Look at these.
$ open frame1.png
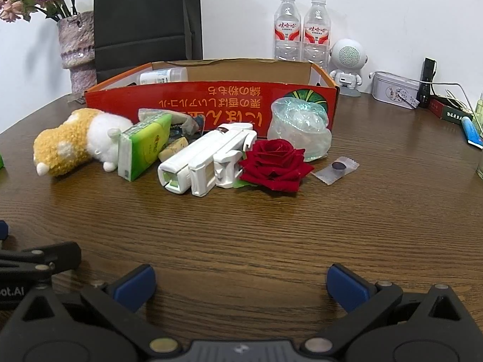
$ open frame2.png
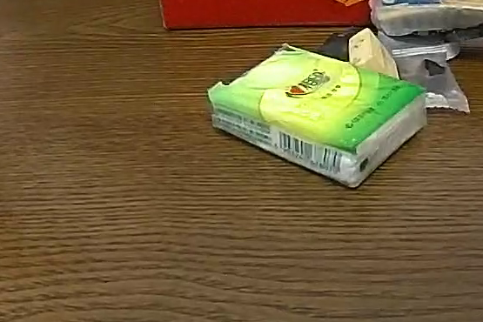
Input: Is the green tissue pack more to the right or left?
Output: right
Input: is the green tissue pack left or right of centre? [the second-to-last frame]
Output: left
